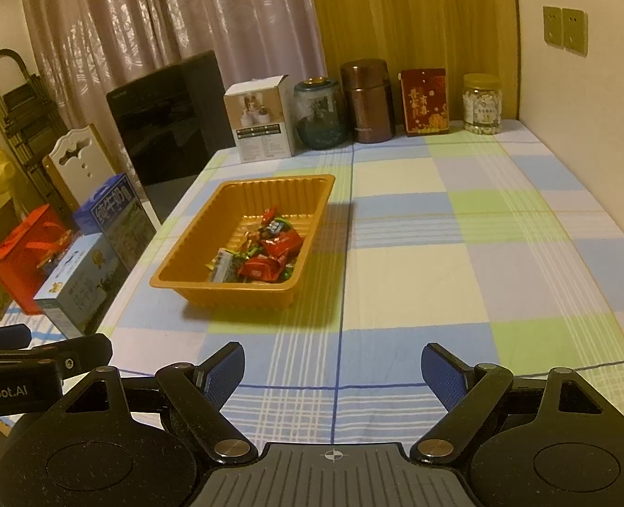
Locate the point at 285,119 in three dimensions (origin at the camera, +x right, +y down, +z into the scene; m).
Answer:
(-0.063, -0.303, 0.744)

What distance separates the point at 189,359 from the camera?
398 mm

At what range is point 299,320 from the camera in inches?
16.44

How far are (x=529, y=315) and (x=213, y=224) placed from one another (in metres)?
0.480

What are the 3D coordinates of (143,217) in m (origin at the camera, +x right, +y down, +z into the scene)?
(-0.583, -0.129, 1.100)

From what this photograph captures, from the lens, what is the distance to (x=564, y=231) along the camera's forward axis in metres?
0.428

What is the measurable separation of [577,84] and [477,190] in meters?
0.316

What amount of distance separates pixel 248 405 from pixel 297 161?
22.67 inches

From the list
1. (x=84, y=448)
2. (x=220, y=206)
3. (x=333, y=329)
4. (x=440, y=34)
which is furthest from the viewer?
(x=440, y=34)

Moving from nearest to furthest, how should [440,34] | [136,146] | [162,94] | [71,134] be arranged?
[440,34], [162,94], [136,146], [71,134]

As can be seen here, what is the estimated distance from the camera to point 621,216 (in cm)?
39.8

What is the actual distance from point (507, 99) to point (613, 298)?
647 mm

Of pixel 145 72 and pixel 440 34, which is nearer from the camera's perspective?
pixel 440 34

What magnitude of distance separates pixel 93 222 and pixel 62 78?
5.092ft

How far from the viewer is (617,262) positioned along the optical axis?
1.159 ft

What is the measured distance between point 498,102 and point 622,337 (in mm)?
611

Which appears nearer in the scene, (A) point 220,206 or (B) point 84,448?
(B) point 84,448

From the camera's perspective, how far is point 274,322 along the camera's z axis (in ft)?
1.381

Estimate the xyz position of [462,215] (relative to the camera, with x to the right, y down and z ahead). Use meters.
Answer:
(0.236, -0.061, 0.508)

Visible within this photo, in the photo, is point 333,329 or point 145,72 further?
point 145,72

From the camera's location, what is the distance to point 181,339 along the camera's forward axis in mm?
426

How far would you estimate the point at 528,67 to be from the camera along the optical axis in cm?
64.1

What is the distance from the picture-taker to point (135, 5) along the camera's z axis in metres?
1.281
